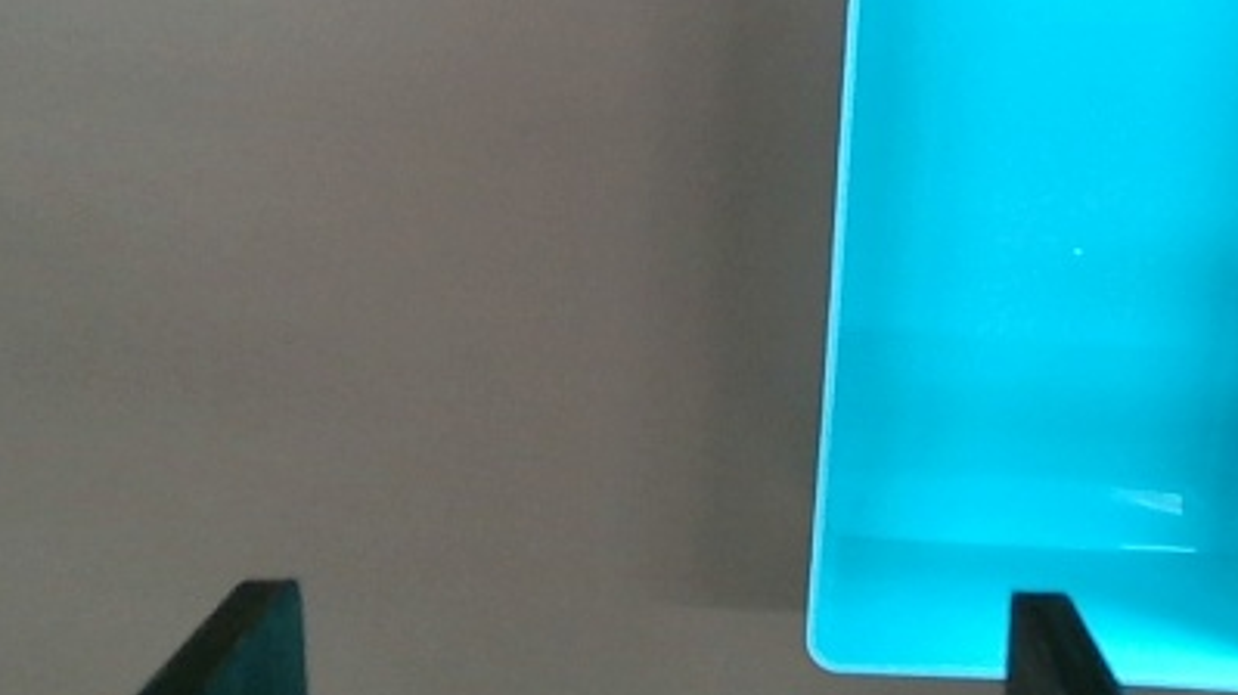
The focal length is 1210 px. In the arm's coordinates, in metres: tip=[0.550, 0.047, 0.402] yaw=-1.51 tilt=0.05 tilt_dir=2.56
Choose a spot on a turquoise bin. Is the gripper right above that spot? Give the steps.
Turquoise bin: at (1155, 138)
Spot straight below the gripper: (741, 167)
Offset right in the image ≈ 0.191 m
Offset up in the image ≈ 0.012 m
Image right, in the arm's axes = (cos(yaw), sin(yaw)) = (cos(-1.51), sin(-1.51)) = (0.061, -0.998)
Image up, in the arm's axes = (-sin(yaw), cos(yaw)) = (0.998, 0.061)
Move = offset right * image right + offset up * image up = 0.191 * (0.061, -0.998) + 0.012 * (0.998, 0.061) = (0.024, -0.190) m
New position = tip + move = (0.550, 0.047) + (0.024, -0.190) = (0.574, -0.143) m
Distance to move = sqrt(0.024^2 + (-0.190)^2) = 0.192 m
Lined up (within 0.02 m)? 0.192 >= 0.02, so no
